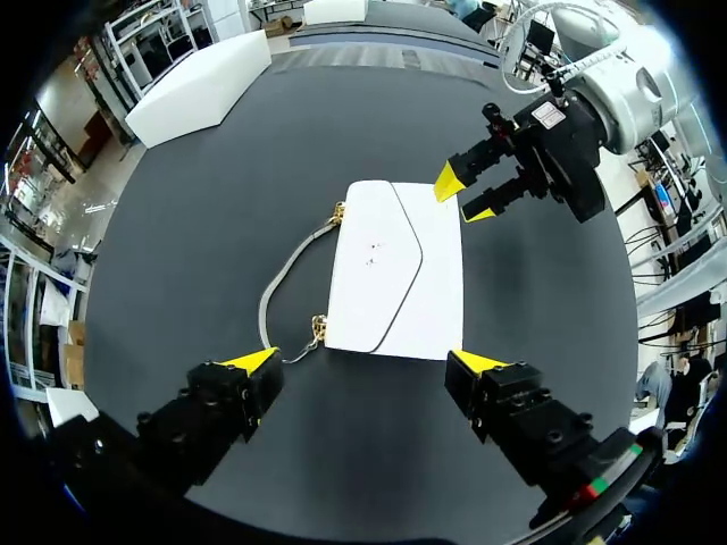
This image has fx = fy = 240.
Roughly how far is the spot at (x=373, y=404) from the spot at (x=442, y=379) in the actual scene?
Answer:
3.5 inches.
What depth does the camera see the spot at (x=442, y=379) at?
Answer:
10.2 inches.
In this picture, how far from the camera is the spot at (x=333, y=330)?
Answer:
9.0 inches.
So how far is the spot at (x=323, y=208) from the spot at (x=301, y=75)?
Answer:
19.5 inches.
